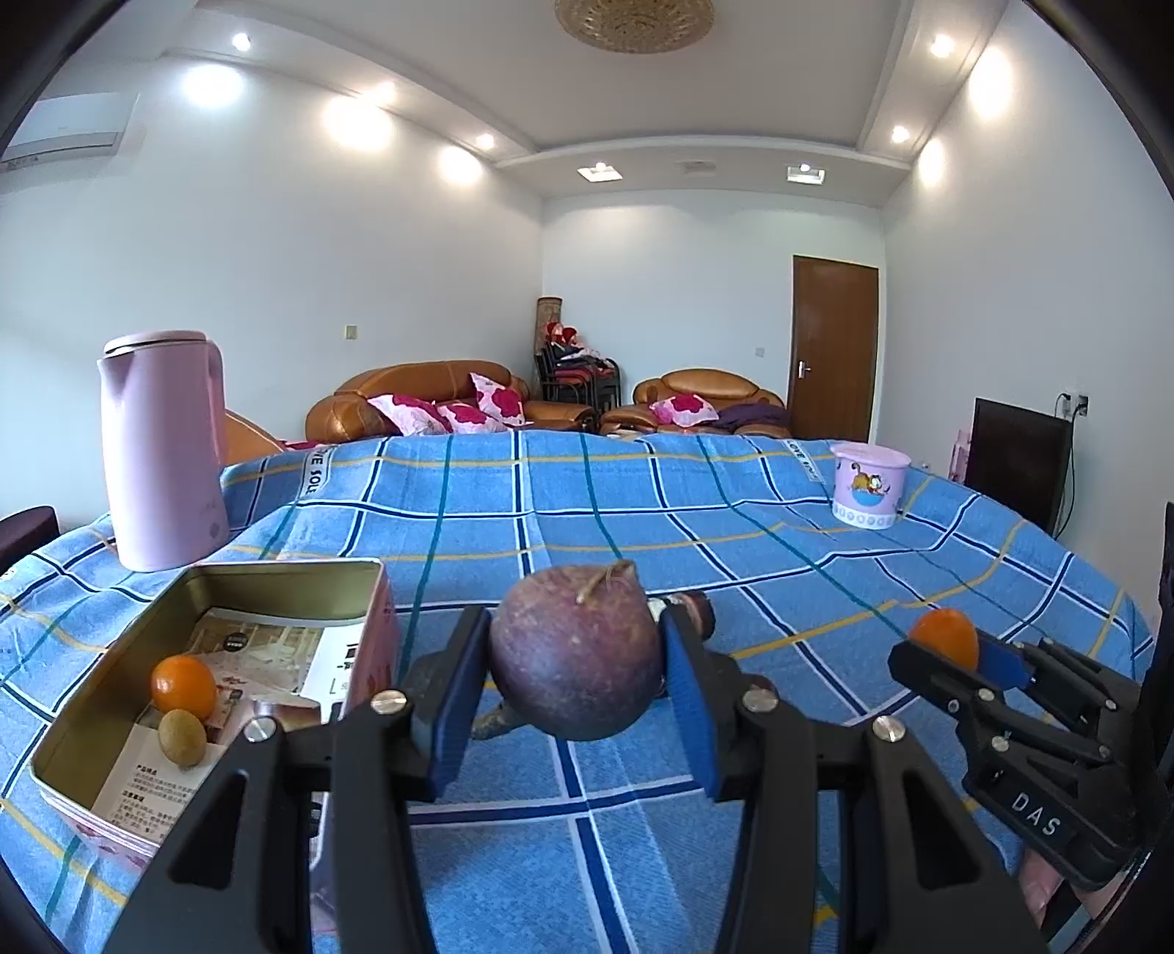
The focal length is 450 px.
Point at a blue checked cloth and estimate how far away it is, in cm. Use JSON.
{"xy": [552, 846], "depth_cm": 12.7}
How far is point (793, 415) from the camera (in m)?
3.878
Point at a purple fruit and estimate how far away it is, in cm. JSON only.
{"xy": [577, 657], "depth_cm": 9.3}
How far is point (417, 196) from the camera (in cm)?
259.6
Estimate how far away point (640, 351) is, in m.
4.242
